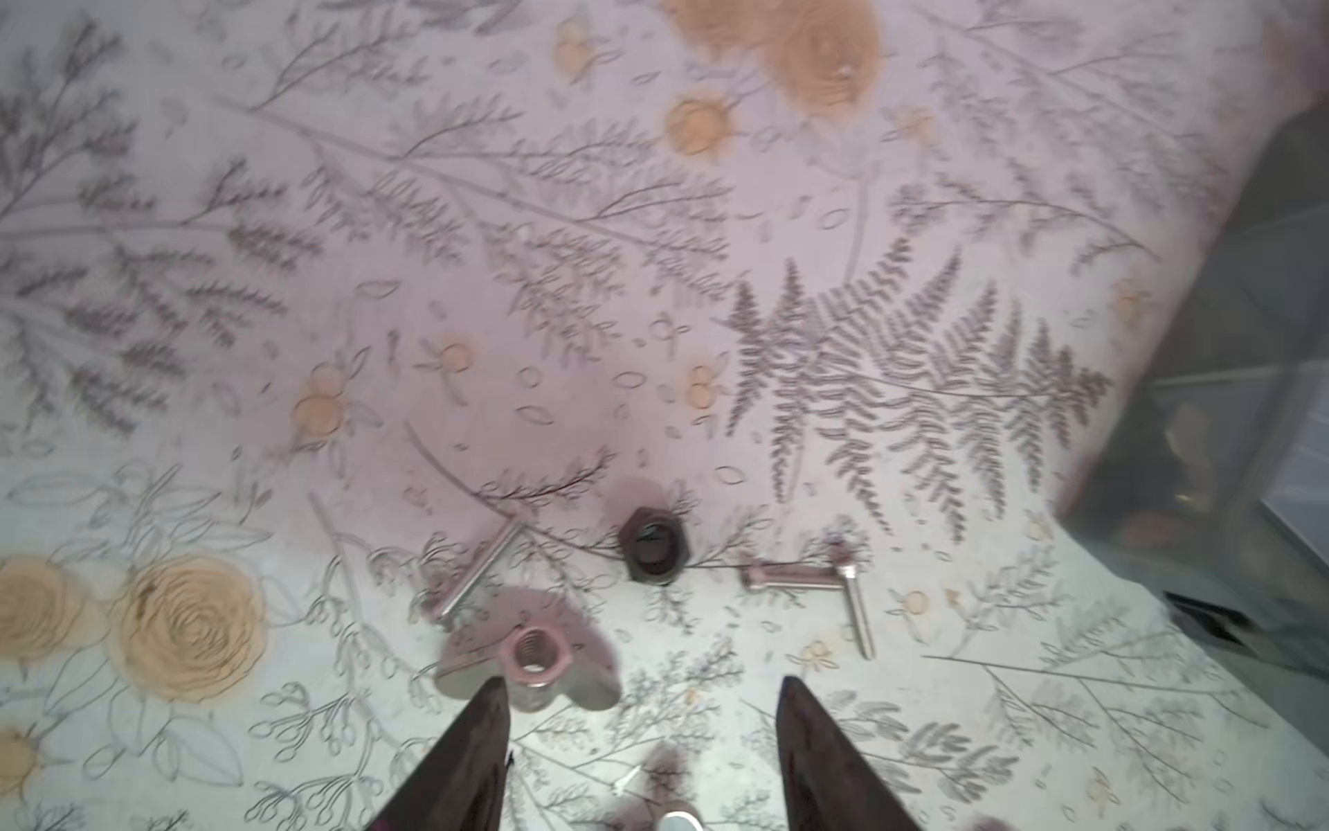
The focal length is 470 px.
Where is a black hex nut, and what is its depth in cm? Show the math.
Location: (653, 541)
Edge pixels: (624, 555), (684, 536)
Apparent size = √((684 − 624)² + (555 − 536)²) = 63 px
True size ≈ 2.0 cm
Distance = focal length × true size / apparent size = 470 × 2.0 / 63 = 14.9 cm
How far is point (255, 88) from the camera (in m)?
0.14
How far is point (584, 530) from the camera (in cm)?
15.1
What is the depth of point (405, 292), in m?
0.14
